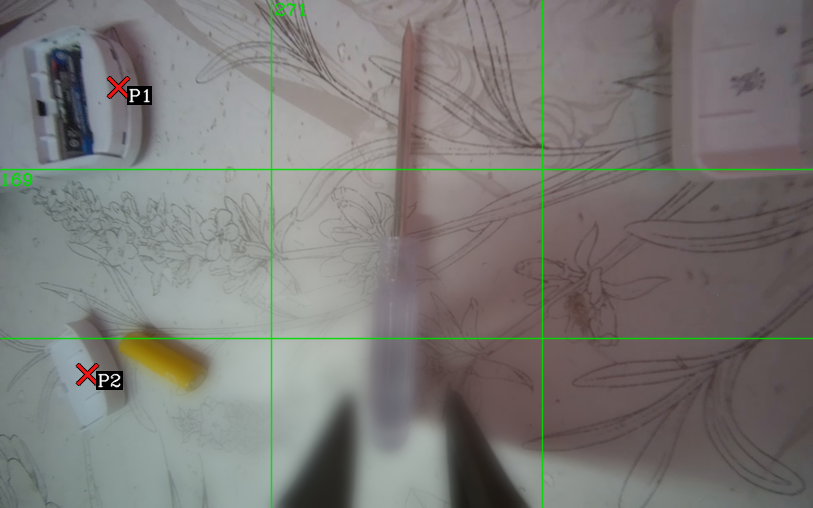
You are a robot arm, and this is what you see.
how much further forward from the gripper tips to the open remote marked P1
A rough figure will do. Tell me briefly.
Around 8 centimeters forward.
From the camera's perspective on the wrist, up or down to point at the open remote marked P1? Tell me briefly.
Direction: up.
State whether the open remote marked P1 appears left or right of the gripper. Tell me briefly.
Left, I think.
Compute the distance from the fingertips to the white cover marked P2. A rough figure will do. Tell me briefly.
My estimate: 18 centimeters.
